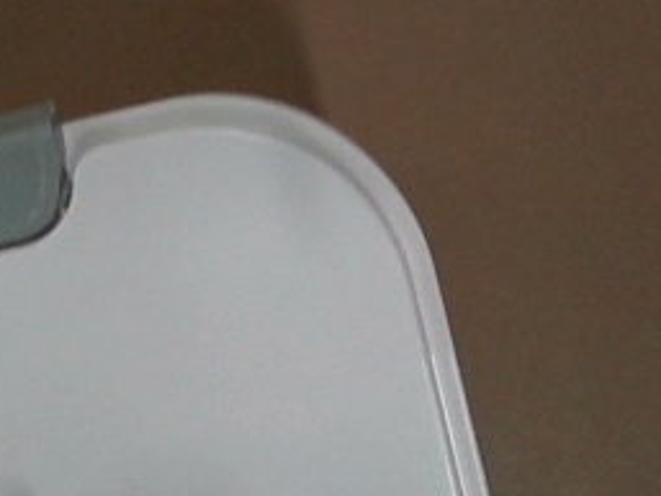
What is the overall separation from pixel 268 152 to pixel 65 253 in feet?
0.193

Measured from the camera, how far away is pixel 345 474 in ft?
0.880

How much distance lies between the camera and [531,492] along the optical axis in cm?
43.3

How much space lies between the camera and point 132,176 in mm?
252

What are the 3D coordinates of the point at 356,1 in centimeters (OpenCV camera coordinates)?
(1.0, -10.0, 40.1)

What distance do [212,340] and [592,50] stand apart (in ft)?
0.738

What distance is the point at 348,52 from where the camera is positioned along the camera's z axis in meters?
0.404

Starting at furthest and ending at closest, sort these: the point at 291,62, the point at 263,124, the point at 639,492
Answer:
the point at 639,492 → the point at 291,62 → the point at 263,124

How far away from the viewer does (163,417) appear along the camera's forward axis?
26.4 centimetres

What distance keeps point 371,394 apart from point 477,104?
180 mm

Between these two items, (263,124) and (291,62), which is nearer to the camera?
(263,124)

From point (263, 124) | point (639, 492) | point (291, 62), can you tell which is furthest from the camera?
point (639, 492)

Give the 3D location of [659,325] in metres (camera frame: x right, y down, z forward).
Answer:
(0.135, 0.031, 0.423)

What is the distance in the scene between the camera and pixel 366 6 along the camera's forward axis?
1.317 ft

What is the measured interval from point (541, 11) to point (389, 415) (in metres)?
0.208

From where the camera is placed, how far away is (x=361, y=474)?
0.880ft

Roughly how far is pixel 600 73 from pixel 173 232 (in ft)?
0.733

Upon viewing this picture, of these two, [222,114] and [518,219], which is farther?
[518,219]

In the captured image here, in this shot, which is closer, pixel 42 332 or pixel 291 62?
pixel 42 332

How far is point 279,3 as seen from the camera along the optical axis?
40.0 cm

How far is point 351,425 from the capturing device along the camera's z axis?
0.266 metres

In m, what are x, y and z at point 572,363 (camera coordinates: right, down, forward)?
(0.099, 0.047, 0.425)

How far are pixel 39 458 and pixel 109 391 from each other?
27 mm
